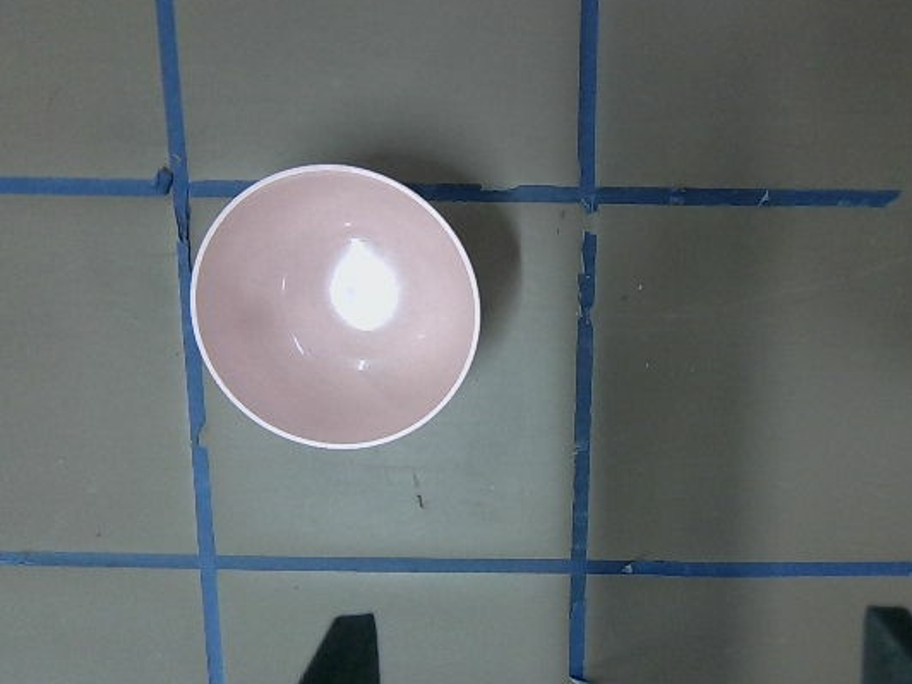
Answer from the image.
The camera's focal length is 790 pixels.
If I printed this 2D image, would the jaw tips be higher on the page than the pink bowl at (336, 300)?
No.
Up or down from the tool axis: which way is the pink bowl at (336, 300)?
You'd move up.
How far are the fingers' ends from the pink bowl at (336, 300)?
Something like 0.356 m.
